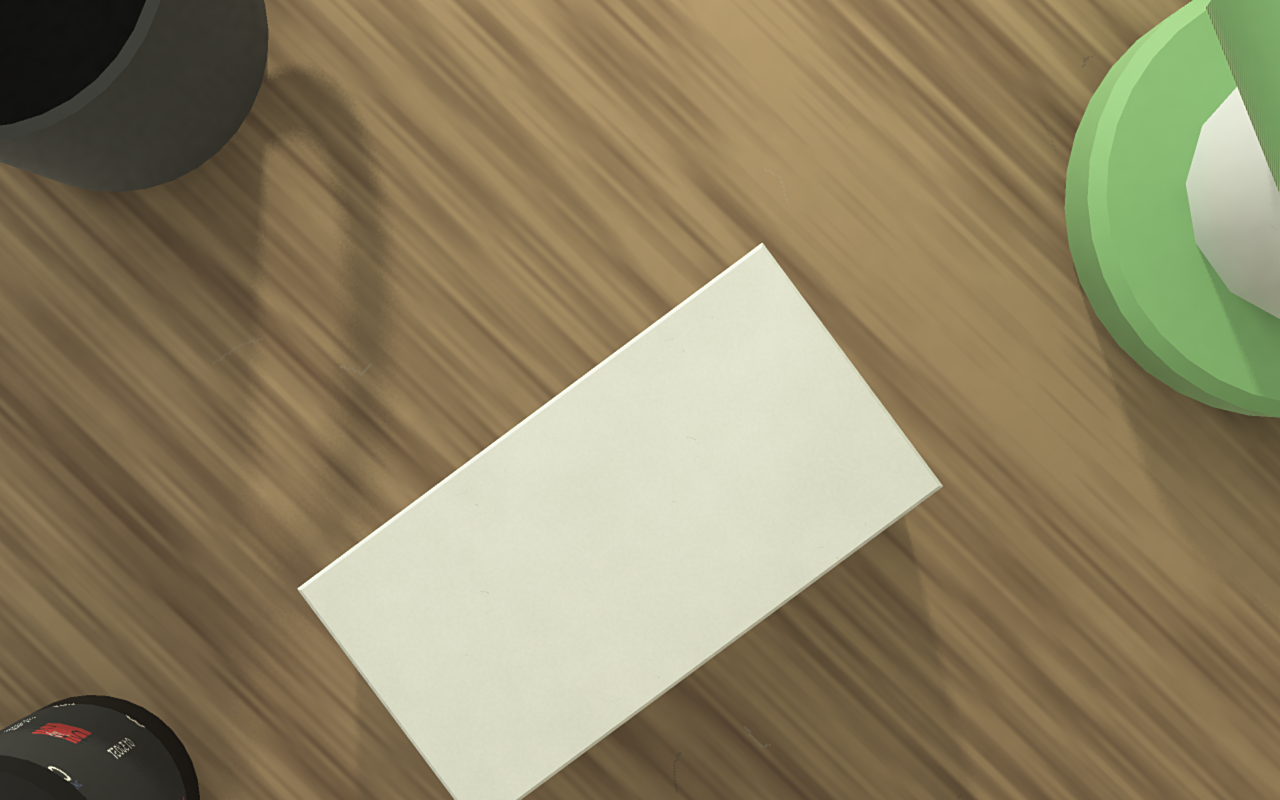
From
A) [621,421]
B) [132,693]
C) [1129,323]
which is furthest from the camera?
[132,693]

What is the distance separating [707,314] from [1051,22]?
6.26 inches

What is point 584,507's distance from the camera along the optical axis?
1.451ft

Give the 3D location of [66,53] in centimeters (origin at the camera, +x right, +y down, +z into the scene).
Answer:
(-15.9, -9.6, 52.8)

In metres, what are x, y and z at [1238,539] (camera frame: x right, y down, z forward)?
(0.168, 0.039, 0.534)

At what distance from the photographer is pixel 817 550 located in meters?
0.443

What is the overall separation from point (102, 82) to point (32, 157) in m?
0.042

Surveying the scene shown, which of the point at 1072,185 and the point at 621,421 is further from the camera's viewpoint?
the point at 1072,185

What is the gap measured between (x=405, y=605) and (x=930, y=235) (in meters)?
0.188

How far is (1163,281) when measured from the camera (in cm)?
49.8

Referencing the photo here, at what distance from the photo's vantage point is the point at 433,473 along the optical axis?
533mm

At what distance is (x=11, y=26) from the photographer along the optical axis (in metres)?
0.528

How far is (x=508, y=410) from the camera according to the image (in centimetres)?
53.3

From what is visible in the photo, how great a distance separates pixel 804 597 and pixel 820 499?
0.318 feet

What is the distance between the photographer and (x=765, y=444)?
442 mm

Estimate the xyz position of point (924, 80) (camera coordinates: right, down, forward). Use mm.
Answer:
(79, -89, 532)

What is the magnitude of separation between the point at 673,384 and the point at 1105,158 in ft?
0.460

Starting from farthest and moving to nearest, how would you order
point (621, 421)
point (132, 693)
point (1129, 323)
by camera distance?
1. point (132, 693)
2. point (1129, 323)
3. point (621, 421)

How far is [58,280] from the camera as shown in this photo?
0.533 metres

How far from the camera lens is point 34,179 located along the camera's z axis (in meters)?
0.532

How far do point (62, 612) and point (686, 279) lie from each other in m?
0.198

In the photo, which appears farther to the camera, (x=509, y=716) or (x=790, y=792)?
(x=790, y=792)
